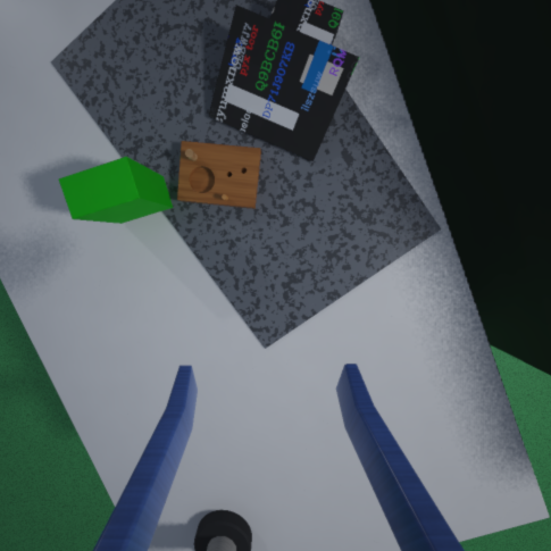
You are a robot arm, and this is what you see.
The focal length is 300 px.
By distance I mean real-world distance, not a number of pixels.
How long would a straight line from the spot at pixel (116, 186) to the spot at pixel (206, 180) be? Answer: 4.9 inches
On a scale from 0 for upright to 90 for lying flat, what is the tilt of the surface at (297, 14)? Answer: 90°
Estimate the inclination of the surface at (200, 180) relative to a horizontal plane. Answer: 0°
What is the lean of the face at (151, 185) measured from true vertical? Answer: 0°
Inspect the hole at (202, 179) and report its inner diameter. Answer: 1.4 inches
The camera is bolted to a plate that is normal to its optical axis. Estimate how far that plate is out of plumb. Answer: 83°
